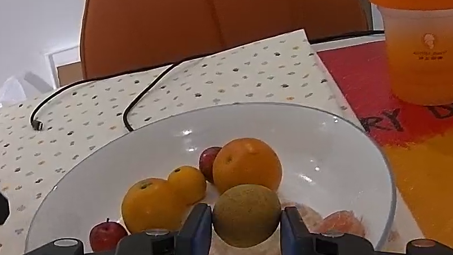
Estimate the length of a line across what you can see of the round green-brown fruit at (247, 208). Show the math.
Actual span ~ 2.1 cm
Edges: (247, 184), (247, 247)
Span in pixels = 247 - 184 = 63 px
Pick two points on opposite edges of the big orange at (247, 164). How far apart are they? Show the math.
Actual span ~ 4.1 cm
Edges: (212, 166), (281, 163)
Span in pixels = sqrt((281 - 212)**2 + (166 - 163)**2) = 69 px
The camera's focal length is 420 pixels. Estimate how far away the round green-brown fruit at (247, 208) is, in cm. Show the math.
Distance from the camera = focal length * actual span / span in pixels = 420 * 2.1 / 63 = 14.0 cm
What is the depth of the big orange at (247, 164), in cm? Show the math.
Distance from the camera = focal length * actual span / span in pixels = 420 * 4.1 / 69 = 25.0 cm
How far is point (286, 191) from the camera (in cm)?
25.9
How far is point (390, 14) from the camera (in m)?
0.327
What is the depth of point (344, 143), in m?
0.251
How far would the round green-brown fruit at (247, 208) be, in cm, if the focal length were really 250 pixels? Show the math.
Distance from the camera = focal length * actual span / span in pixels = 250 * 2.1 / 63 = 8.3 cm
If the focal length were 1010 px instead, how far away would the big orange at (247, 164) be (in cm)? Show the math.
Distance from the camera = focal length * actual span / span in pixels = 1010 * 4.1 / 69 = 60.0 cm
